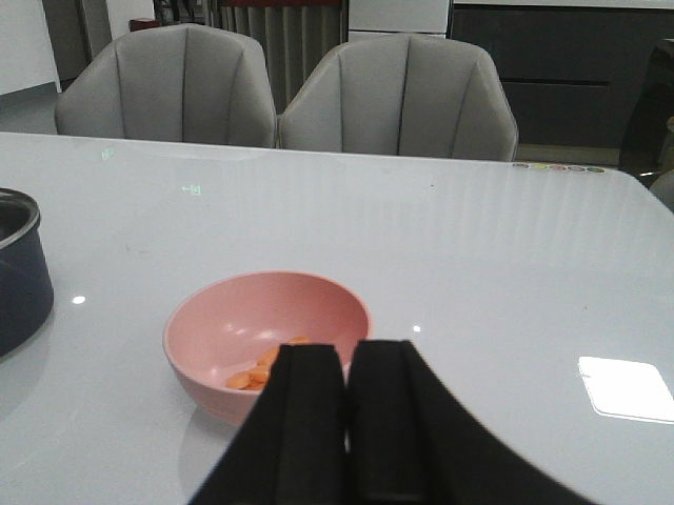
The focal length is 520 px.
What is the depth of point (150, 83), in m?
1.171
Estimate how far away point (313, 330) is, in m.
0.403
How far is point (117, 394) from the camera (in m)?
0.367
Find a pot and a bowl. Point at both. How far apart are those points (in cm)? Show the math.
Pot: pixel (26, 291), depth ~ 39.8 cm
Bowl: pixel (246, 315), depth ~ 40.3 cm
Gap in the image plane ~ 16.7 cm
Depth gap = 40.3 - 39.8 = 0.5 cm
Distance = sqrt(gap in the image plane**2 + depth gap**2) = sqrt(16.7**2 + 0.5**2) = 16.7 cm
